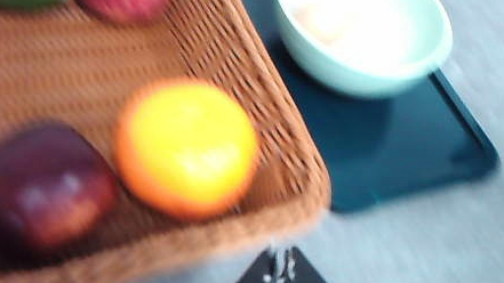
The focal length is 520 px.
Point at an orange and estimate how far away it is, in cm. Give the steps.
Pixel: (185, 137)
Edge pixels: (122, 115), (251, 180)
Size in the image = √((251 - 122)² + (180 - 115)²) = 144 px
Actual size ≈ 7.7 cm
Distance from the camera = focal length × actual size / size in the image = 520 × 7.7 / 144 = 27.8 cm
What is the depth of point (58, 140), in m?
0.244
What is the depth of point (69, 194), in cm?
23.6
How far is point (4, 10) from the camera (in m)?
0.344
